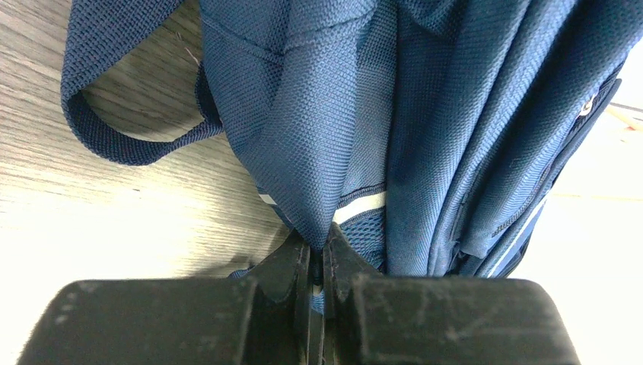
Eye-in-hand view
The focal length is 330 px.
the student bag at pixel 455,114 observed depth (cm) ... 11.5
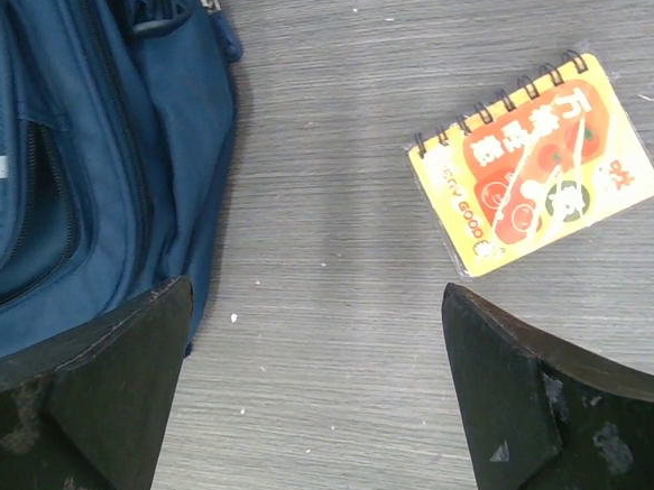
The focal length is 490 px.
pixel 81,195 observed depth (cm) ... 22.1
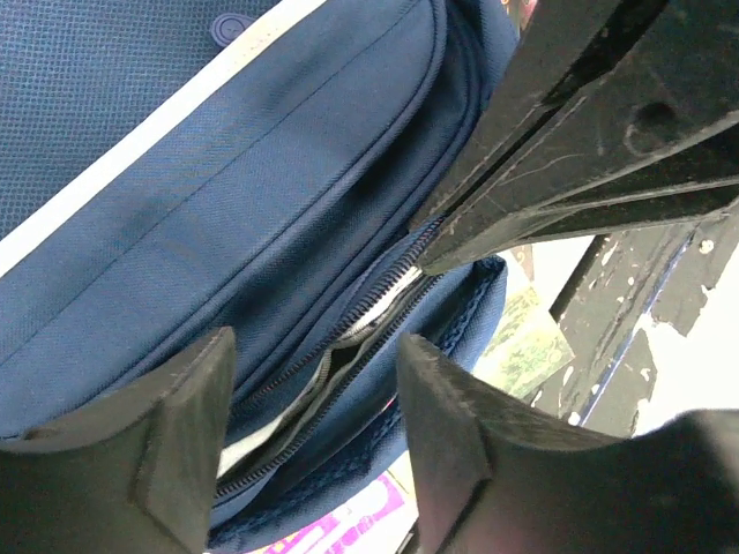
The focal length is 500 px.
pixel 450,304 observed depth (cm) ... 19.2
